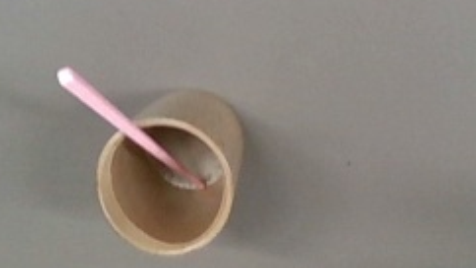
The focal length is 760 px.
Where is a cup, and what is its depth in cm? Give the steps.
Location: (168, 217)
Opposite edges: (153, 253), (182, 92)
Apparent size = √((182 − 153)² + (253 − 92)²) = 164 px
Physical size ≈ 11.1 cm
Distance from the camera = focal length × physical size ÷ apparent size = 760 × 11.1 ÷ 164 = 51.4 cm
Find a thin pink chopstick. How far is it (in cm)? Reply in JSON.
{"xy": [97, 103], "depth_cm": 40.0}
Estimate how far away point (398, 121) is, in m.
0.567
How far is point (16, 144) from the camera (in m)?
0.578
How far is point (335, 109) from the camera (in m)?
0.567
